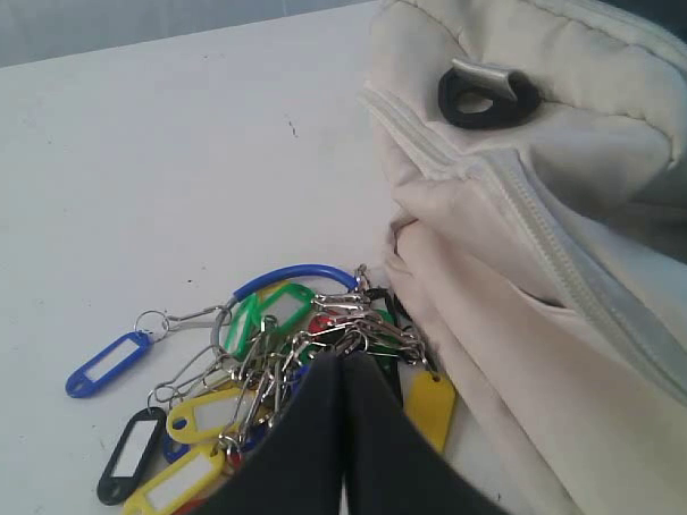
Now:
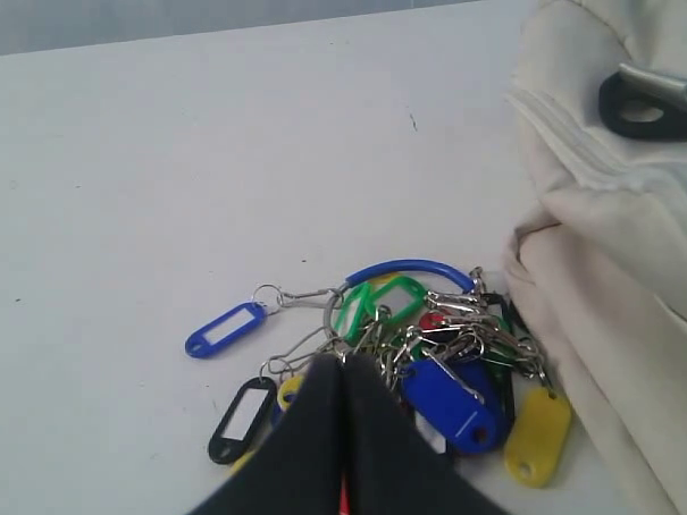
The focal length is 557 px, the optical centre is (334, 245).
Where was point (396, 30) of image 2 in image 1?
[271, 39]
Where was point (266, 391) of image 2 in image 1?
[155, 422]
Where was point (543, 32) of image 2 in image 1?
[385, 34]
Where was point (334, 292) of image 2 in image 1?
[221, 308]
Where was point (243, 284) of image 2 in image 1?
[126, 313]
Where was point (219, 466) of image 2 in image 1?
[109, 507]
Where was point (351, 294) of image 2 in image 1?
[239, 308]
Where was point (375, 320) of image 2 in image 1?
[262, 331]
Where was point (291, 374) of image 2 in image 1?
[180, 400]
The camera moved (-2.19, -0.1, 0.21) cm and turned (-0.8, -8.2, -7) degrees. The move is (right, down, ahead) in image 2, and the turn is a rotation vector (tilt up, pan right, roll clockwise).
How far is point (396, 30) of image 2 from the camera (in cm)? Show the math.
Match in image 1: (271, 39)
Lens distortion: small
Corrected for the turn = (271, 39) rotated by (0.8, 8.2, 7) degrees = (377, 29)
Shift in x = 377 - 396 = -19 px
Pixels from centre = 377 - 334 = 43 px
Depth = (focal length * move right - pixels from centre * move ahead) / shift = (557 * (-2.19) - 43 * 0.21) / (-19) = (-1219.83 - 9.03) / (-19) = -1228.86 / (-19) = 64.7 cm
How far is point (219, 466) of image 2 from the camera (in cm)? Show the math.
Match in image 1: (109, 507)
Lens distortion: small
Corrected for the turn = (109, 507) rotated by (0.8, 8.2, 7) degrees = (171, 462)
Shift in x = 171 - 219 = -48 px
Pixels from centre = 171 - 334 = -163 px
Depth = (focal length * move right - pixels from centre * move ahead) / shift = (557 * (-2.19) - (-163) * 0.21) / (-48) = (-1219.83 - (-34.23)) / (-48) = -1185.6 / (-48) = 24.7 cm
